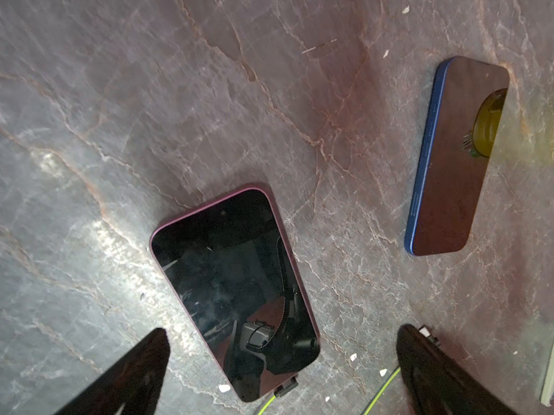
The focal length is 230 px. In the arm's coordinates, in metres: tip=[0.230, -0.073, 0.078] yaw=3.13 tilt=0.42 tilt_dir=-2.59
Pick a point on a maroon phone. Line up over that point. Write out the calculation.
Maroon phone: at (234, 287)
Where the gripper would land: (250, 266)
Offset right in the picture ≈ -0.011 m
Offset up in the picture ≈ -0.013 m
Picture right, in the arm's axes = (cos(yaw), sin(yaw)) = (cos(3.13), sin(3.13)) = (-1.000, 0.012)
Picture up, in the arm's axes = (-sin(yaw), cos(yaw)) = (-0.012, -1.000)
Move = offset right × picture right + offset up × picture up = -0.011 × (-1.000, 0.012) + (-0.013) × (-0.012, -1.000) = (0.011, 0.013) m
New position = tip + move = (0.230, -0.073) + (0.011, 0.013) = (0.241, -0.060) m
Distance to move = √(0.011² + 0.013²) = 0.017 m
Lined up already (within 0.02 m)? 0.017 < 0.02, so yes
